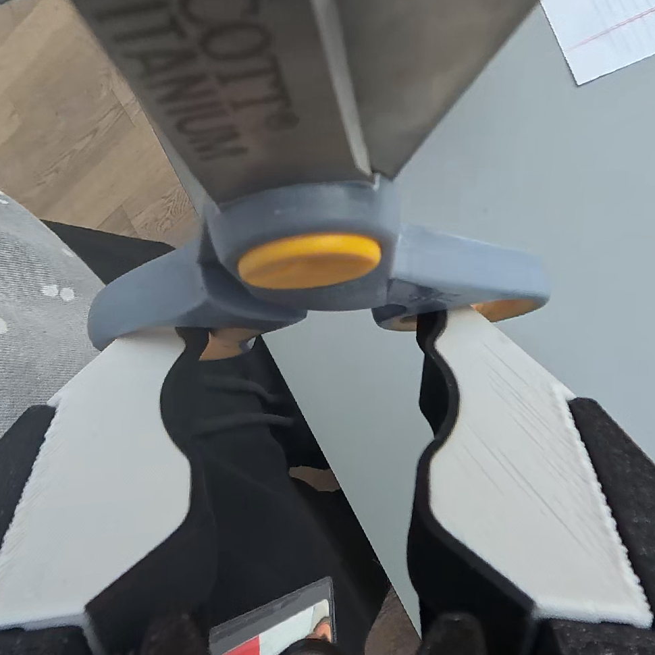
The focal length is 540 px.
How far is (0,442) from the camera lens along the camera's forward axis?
8.2 centimetres

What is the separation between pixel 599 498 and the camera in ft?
0.248

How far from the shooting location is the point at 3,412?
18.4 centimetres

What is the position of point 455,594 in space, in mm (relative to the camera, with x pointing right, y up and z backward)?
(17, -35, -71)

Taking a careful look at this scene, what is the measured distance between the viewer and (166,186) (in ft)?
4.651

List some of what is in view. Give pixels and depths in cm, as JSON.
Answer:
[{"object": "scissors", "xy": [311, 246], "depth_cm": 7.3}]

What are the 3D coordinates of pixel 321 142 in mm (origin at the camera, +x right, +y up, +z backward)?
(-1, 22, -63)

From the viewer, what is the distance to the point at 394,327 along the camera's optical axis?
5.13 inches

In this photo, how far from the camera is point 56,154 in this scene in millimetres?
1585

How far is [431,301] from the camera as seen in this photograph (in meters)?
0.109

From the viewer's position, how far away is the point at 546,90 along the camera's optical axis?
1.138 ft
